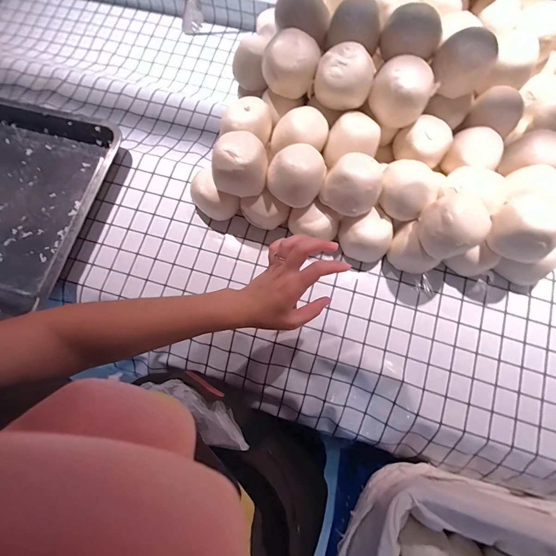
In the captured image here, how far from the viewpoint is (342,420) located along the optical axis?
55.9 centimetres

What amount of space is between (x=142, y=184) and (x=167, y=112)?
0.217m

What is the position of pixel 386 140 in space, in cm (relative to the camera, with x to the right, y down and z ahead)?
(19.3, -24.4, 57.0)

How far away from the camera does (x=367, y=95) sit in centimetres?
50.8

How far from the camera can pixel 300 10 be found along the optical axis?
508 mm

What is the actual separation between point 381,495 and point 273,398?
222 mm

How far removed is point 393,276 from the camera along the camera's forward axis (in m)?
0.565

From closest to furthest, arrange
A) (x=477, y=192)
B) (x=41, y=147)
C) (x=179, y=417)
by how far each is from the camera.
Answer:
(x=179, y=417), (x=477, y=192), (x=41, y=147)

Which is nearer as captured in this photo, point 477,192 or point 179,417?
point 179,417

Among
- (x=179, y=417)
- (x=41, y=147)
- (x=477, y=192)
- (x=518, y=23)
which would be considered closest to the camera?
(x=179, y=417)

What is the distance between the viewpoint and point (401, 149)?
21.70 inches

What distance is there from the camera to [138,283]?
1.922ft

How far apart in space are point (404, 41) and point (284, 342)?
0.502 m

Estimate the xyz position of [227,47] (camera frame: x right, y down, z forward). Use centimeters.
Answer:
(-13.1, -59.4, 83.1)

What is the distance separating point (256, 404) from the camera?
0.606 metres

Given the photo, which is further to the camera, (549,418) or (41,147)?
(41,147)

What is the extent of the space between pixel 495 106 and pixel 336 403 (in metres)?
0.567

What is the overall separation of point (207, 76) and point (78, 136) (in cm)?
34.4

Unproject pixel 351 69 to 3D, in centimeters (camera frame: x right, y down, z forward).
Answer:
(10.5, -29.8, 46.0)

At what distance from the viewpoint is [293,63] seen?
492mm

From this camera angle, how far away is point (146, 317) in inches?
15.24

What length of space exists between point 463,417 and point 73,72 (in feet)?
3.643

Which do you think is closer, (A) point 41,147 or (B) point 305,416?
(B) point 305,416
